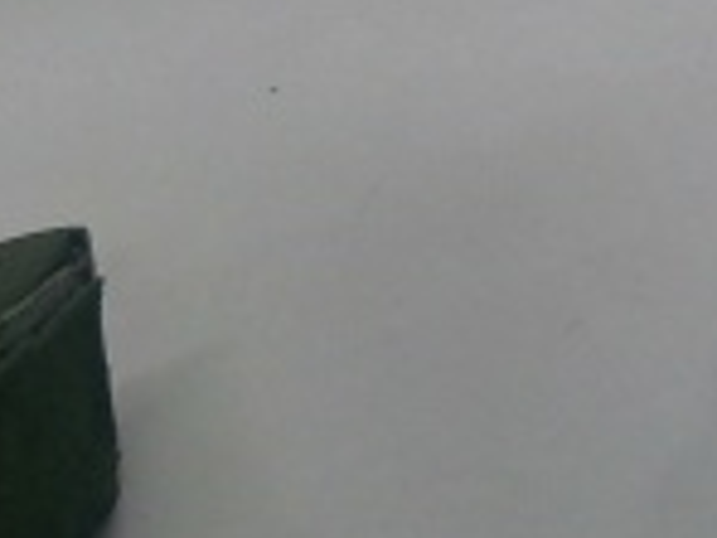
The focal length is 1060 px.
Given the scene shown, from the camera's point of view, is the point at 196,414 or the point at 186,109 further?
the point at 186,109

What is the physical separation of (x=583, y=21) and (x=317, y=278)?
0.054 meters

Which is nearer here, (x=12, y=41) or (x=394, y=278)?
(x=394, y=278)

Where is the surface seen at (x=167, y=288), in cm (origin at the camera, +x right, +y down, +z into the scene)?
(-2.0, 0.2, 11.7)

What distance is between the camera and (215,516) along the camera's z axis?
101 mm

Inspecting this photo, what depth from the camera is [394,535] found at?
99mm

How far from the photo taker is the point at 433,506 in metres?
0.100

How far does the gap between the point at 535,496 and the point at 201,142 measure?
0.196 ft

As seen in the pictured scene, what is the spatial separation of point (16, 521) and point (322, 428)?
0.034 m

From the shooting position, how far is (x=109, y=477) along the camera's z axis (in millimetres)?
101

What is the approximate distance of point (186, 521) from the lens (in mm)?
101

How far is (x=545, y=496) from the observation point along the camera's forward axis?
0.100 metres

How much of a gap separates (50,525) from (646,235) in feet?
0.232

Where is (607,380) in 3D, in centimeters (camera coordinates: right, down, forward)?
(2.6, 1.2, 10.7)

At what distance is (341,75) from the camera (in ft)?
0.445

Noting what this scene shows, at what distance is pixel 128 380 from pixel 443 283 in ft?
0.114

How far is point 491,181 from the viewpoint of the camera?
12.4cm

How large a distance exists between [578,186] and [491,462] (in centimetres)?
3.8

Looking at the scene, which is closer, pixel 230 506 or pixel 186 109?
pixel 230 506

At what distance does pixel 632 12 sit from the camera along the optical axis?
5.52 inches

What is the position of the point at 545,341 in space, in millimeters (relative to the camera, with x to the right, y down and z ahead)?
(20, 8, 111)
